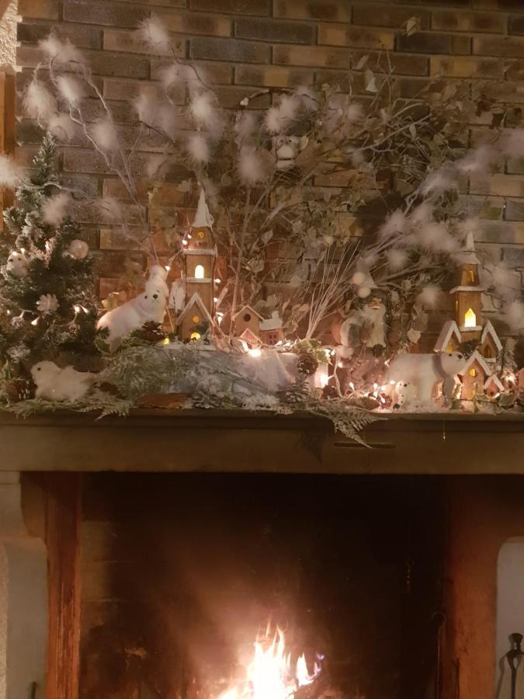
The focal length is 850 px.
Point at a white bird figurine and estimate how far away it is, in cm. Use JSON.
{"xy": [60, 382], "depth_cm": 194.2}
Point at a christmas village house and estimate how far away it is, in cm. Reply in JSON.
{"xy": [472, 329], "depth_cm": 225.4}
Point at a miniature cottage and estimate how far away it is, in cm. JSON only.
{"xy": [198, 274], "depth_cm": 216.5}
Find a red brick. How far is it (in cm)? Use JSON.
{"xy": [62, 33], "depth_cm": 226.9}
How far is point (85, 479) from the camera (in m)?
2.364
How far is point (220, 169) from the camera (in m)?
2.260
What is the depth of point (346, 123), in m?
2.253
